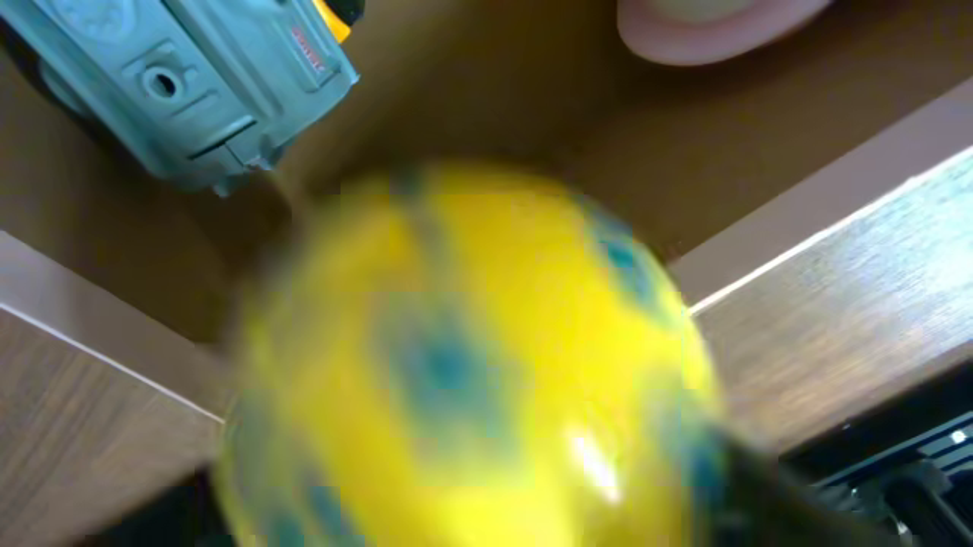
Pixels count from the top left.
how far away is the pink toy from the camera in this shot 12.1cm
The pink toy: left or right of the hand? right
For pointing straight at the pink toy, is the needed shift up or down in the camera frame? up
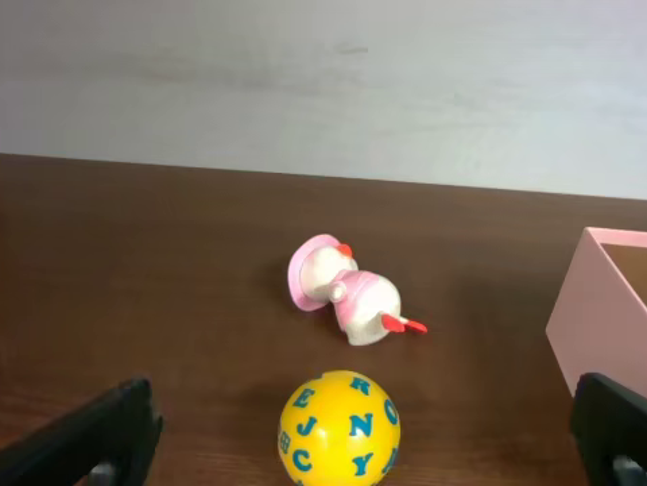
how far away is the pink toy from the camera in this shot 35.0cm
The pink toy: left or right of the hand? left
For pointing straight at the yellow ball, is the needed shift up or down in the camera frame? down
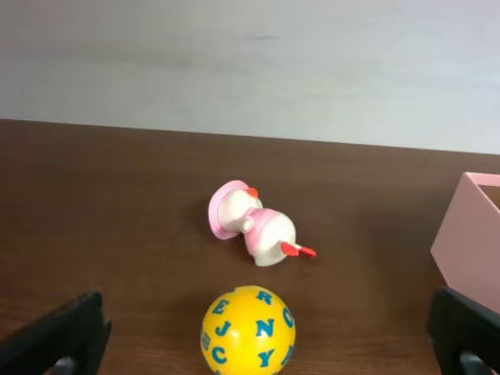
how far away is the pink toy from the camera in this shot 35.0cm
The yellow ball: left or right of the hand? left
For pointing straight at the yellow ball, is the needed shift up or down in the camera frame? down
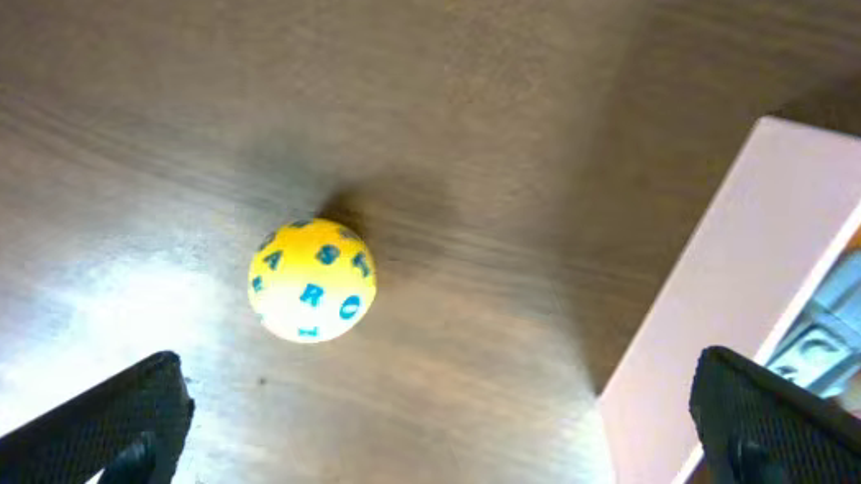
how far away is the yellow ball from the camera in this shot 26.2cm
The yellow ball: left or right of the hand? left
